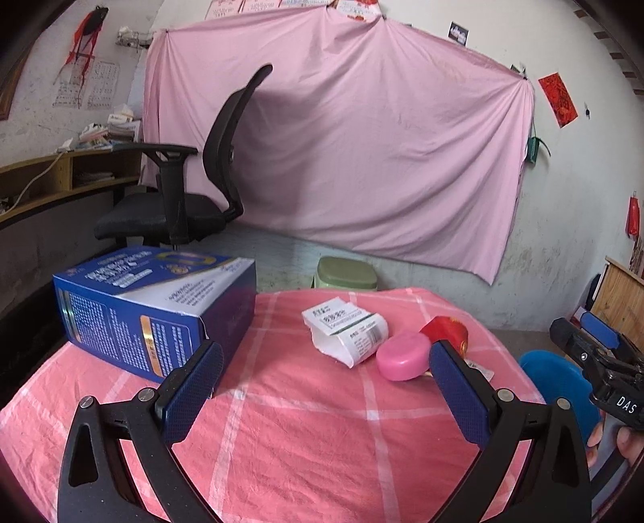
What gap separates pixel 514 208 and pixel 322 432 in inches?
48.15

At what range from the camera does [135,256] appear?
0.205m

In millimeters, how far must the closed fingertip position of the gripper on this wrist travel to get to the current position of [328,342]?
93

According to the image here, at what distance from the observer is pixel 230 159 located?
636mm

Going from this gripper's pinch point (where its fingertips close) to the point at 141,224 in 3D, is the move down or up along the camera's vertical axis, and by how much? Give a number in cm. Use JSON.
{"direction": "up", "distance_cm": 15.4}

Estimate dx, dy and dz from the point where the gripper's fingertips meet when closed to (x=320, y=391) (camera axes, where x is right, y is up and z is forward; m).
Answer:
(-0.002, -0.059, 0.047)

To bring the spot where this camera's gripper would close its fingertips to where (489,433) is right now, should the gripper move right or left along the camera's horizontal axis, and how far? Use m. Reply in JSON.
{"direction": "right", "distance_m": 0.047}

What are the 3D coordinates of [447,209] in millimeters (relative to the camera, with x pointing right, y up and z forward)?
(523, 261, 925)

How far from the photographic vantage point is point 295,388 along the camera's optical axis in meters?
0.176

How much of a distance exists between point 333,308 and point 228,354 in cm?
11.8

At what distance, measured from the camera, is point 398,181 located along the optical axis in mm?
902

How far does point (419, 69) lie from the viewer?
0.709m

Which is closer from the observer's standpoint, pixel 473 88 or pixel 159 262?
pixel 159 262

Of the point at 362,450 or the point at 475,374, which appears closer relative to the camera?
the point at 475,374

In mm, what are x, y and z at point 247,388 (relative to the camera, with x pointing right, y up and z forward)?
(-58, -90, 168)

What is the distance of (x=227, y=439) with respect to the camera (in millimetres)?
124

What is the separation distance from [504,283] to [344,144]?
1101 millimetres

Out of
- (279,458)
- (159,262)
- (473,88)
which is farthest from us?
(473,88)

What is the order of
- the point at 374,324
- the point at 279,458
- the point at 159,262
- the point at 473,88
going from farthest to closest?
the point at 473,88 > the point at 374,324 > the point at 159,262 > the point at 279,458

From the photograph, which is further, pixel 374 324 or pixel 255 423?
pixel 374 324

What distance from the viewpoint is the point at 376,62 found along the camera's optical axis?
716 mm

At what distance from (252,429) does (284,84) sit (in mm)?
1059

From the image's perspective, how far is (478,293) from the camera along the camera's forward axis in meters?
1.127

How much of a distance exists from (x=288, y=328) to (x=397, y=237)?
33.12 inches

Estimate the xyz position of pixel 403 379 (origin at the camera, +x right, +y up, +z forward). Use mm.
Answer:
(69, -93, 190)

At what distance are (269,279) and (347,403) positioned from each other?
1007 millimetres

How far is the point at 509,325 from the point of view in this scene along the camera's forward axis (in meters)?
1.204
